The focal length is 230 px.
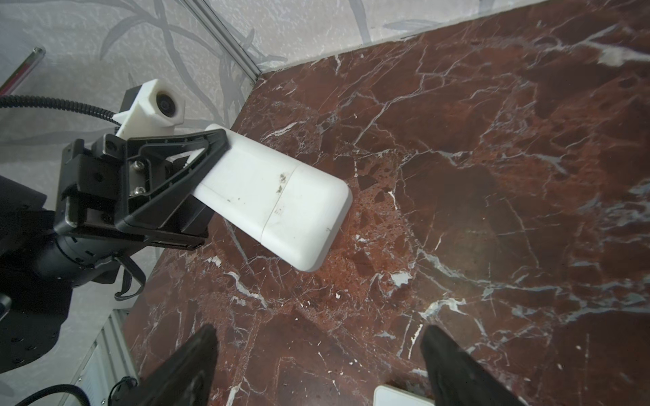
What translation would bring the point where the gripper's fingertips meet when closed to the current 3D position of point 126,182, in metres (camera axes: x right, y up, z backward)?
(-0.130, 0.065, -0.063)

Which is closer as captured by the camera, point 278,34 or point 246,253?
point 246,253

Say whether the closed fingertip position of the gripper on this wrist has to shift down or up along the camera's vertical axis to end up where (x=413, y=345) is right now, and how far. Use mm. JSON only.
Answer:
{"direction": "down", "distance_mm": 76}

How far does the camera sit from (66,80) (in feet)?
1.475

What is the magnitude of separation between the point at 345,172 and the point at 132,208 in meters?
0.263

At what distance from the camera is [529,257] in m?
0.201

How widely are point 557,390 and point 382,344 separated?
0.416 feet

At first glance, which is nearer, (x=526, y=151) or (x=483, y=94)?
(x=526, y=151)

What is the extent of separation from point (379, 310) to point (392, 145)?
8.03 inches

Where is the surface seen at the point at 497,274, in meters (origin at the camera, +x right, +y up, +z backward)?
(0.164, -0.059, -0.207)

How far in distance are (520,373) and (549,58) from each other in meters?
0.305

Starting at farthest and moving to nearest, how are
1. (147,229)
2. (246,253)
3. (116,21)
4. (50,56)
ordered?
(116,21) → (50,56) → (246,253) → (147,229)

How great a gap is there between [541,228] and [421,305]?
123 mm

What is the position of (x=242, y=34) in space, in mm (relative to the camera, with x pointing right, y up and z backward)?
(-200, 430, -616)

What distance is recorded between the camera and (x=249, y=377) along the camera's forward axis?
0.298 meters

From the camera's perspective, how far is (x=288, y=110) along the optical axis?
0.511 meters

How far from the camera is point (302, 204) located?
0.132m

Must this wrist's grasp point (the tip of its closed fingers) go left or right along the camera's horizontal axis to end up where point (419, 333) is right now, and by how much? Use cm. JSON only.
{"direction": "right", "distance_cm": 10.0}

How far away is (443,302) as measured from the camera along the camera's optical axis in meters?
0.220

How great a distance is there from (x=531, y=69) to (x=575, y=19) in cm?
6.7

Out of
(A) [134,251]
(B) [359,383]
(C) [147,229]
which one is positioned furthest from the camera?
(B) [359,383]

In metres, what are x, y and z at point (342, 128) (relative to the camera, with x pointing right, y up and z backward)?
(0.044, 0.123, -0.393)

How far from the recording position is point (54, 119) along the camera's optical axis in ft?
1.469

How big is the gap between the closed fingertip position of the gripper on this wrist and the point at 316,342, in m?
0.202

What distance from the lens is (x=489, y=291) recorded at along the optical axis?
0.675 feet

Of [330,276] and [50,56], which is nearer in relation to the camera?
[330,276]

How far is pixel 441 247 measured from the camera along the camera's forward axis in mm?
240
